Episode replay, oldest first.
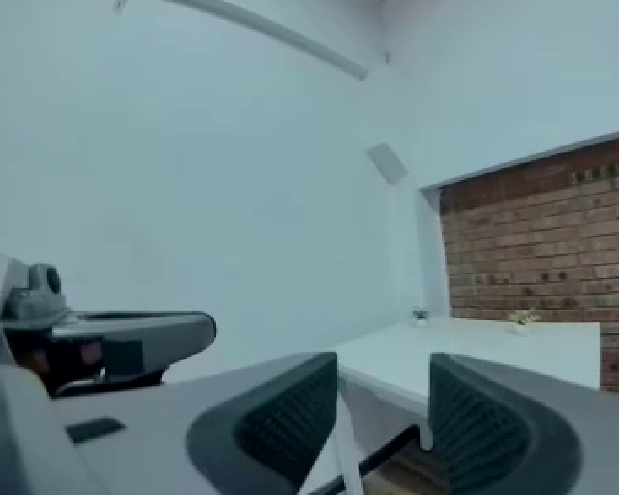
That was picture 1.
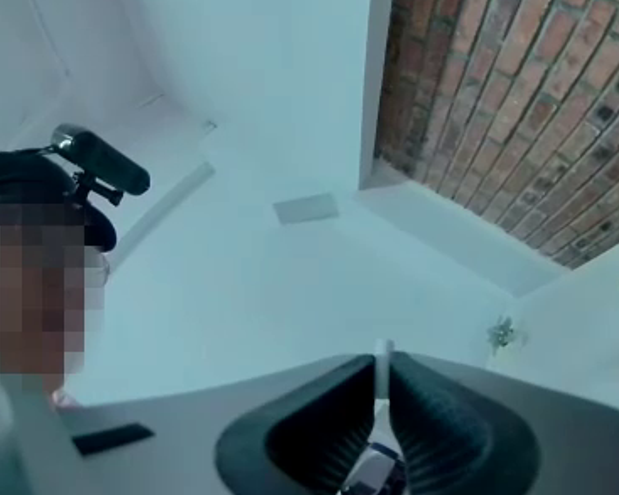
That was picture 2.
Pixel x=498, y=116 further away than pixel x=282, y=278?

No

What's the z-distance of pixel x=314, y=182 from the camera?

89.6 cm

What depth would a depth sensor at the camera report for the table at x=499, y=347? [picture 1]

57.8 cm

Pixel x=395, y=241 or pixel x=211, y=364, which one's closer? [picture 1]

Pixel x=211, y=364

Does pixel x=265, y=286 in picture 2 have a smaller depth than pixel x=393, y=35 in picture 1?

Yes

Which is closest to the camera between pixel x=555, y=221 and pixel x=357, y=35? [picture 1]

Pixel x=555, y=221

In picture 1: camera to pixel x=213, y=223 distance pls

83.8 cm

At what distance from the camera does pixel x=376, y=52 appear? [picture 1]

125.3 cm

